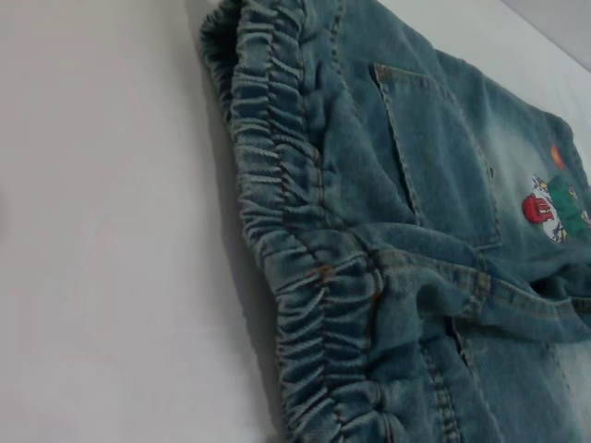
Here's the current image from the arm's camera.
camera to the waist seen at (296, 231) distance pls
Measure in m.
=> about 0.256 m
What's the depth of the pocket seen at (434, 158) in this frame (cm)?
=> about 38.4 cm
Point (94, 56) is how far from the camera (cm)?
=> about 23.8 cm
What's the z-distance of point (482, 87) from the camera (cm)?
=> about 48.4 cm
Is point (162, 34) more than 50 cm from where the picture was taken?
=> no
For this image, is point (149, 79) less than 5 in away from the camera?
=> no
